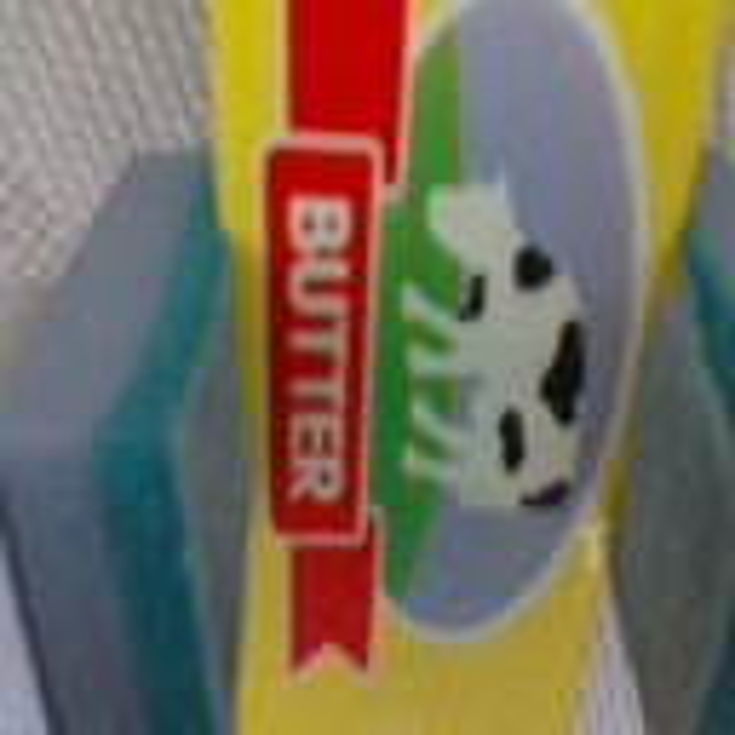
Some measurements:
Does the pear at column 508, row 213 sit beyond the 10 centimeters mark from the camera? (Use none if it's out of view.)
none
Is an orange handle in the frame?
no
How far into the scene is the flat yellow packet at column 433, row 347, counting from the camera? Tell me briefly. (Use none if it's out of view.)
Approximately 6.2 centimeters.
